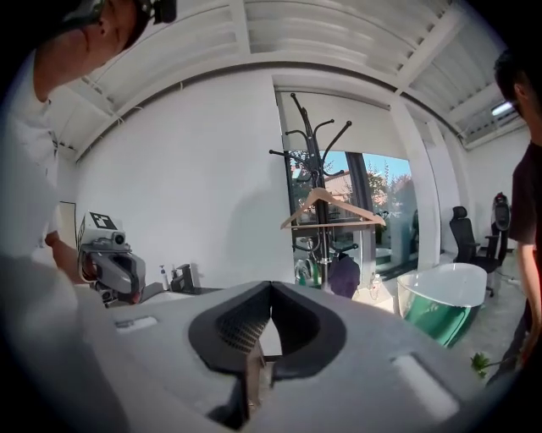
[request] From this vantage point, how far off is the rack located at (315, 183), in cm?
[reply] 52cm.
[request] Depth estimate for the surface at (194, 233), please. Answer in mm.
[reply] 754mm.
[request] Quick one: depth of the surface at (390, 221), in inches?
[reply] 43in.
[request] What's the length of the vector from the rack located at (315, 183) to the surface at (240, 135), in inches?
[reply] 26in.
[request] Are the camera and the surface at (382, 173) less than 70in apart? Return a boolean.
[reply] True
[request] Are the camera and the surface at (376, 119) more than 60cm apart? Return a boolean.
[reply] True
